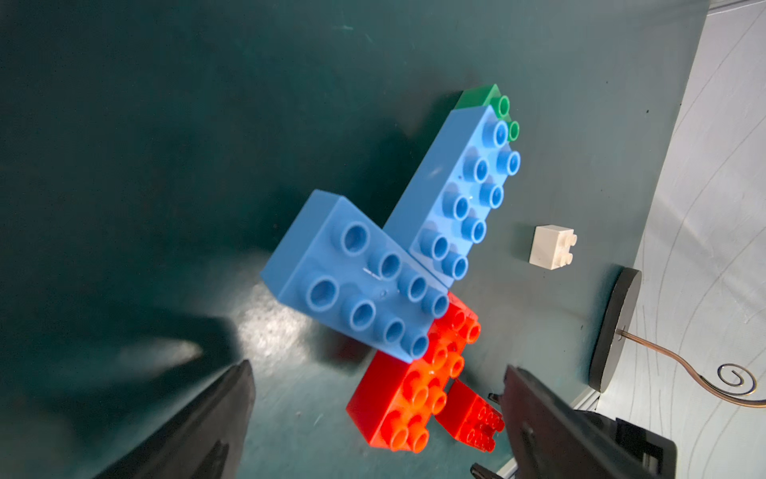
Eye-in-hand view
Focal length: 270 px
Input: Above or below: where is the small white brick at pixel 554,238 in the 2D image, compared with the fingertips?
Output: In the 2D image, the small white brick at pixel 554,238 is above the fingertips.
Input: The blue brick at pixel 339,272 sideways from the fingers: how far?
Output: Roughly 1.1 cm to the left for the blue brick at pixel 339,272.
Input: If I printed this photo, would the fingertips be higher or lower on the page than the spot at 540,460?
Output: The fingertips are higher in the photo.
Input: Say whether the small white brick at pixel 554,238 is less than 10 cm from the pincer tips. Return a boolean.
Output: False
